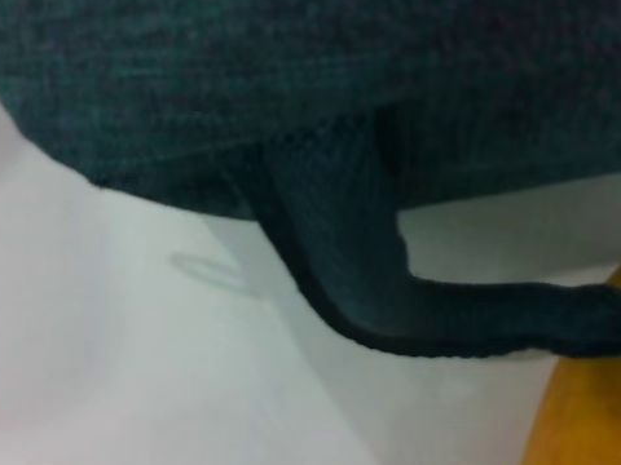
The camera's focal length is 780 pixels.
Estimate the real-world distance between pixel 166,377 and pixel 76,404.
3.4 centimetres
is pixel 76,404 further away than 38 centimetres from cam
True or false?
false
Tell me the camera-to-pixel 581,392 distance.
18.1 centimetres
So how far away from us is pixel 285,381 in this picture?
25.3 centimetres
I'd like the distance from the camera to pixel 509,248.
24.3 centimetres
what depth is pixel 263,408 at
25.2 centimetres
